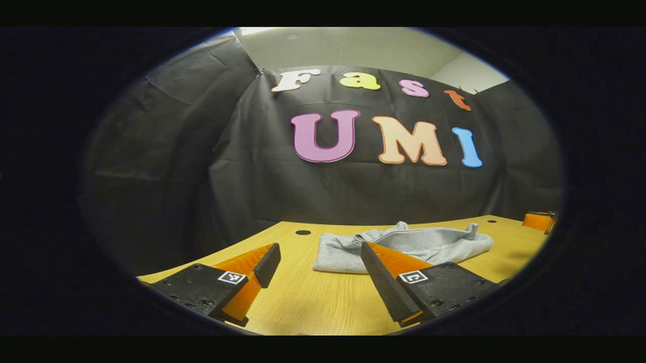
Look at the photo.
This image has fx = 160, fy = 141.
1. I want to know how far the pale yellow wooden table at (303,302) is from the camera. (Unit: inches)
8.0 in
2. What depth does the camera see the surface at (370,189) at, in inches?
27.4 in
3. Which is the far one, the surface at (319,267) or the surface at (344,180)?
The surface at (344,180)
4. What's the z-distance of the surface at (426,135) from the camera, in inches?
25.8 in
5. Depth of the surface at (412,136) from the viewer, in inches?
26.5 in
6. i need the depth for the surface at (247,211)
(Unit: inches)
28.0 in
